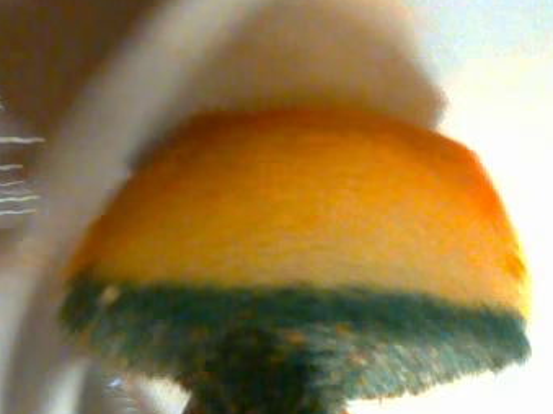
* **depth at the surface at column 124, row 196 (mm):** 76
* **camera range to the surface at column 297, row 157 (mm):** 75
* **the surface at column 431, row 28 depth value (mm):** 73
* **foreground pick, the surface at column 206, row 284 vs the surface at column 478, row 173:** surface at column 206, row 284
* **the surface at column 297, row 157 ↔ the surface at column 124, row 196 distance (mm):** 26
